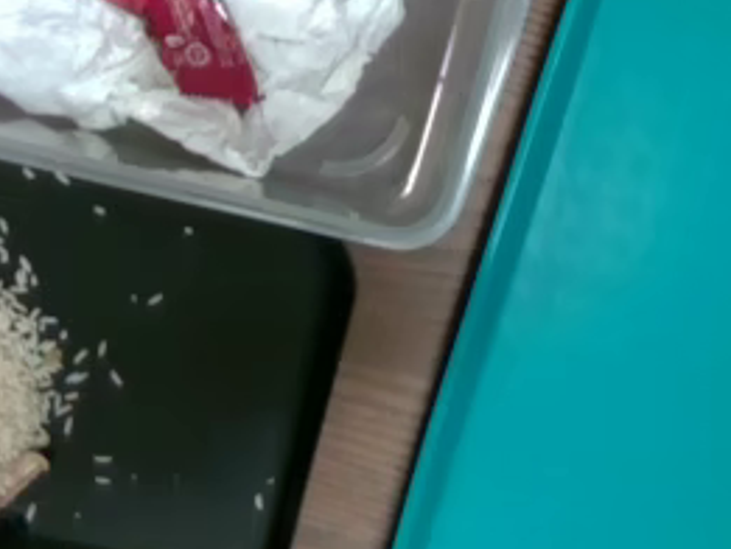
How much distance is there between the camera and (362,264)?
382mm

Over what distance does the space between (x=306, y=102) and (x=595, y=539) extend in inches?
8.77

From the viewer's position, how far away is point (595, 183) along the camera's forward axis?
1.239 feet

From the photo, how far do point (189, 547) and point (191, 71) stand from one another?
196 millimetres

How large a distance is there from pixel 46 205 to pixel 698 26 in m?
0.278

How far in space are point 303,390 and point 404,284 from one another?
0.198 ft

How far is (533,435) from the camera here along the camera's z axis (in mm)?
388

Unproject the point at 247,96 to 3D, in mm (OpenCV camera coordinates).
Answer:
(-41, -64, 332)

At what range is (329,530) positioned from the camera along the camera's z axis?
1.290ft

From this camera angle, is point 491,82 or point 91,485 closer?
point 491,82

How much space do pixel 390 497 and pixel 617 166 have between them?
170mm

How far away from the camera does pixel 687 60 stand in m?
0.372

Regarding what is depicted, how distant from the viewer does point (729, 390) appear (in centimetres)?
38.6

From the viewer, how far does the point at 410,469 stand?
0.391 m

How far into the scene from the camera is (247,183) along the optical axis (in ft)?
1.134

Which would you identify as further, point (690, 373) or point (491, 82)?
point (690, 373)

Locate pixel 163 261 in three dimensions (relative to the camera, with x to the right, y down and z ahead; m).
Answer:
(-0.080, -0.005, 0.381)

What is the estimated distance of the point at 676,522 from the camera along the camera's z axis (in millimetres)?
392

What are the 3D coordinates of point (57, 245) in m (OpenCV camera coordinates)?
(-0.121, -0.012, 0.380)

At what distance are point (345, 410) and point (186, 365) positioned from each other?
68 mm

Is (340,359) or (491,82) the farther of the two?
(340,359)
